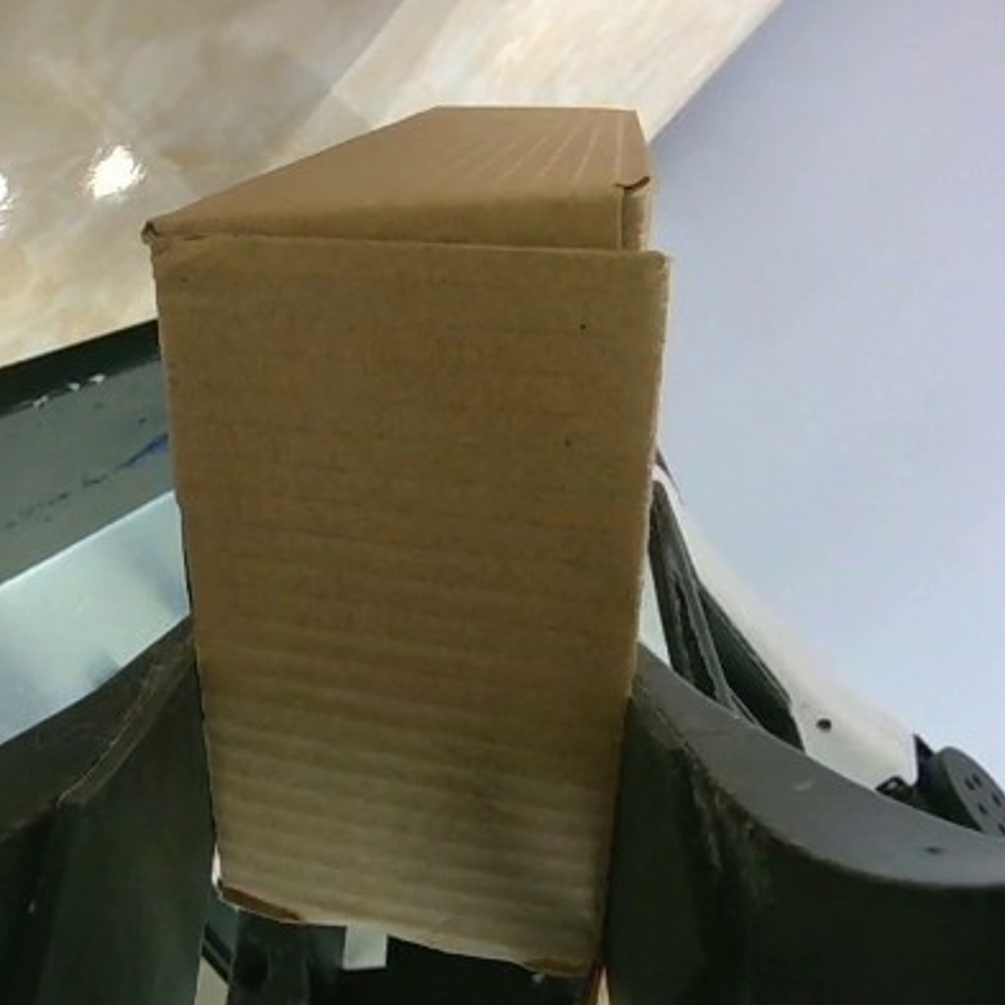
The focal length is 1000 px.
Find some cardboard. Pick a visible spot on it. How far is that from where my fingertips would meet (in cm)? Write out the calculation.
Where the fingertips would meet: at (400, 634), depth ≈ 14.9 cm
Cardboard: at (412, 323), depth ≈ 9.7 cm
Forward = object depth − fingertip depth = 9.7 − 14.9 = -5.2 cm
Right of the fingertips ≈ 0.1 cm
Down from the fingertips ≈ -3.7 cm
Distance = √(forward² + right² + down²) = √((-5.2)² + 0.1² + (-3.7)²) = 6.4 cm
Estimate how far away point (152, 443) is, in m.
0.383
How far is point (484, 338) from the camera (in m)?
0.096
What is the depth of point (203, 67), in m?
0.206
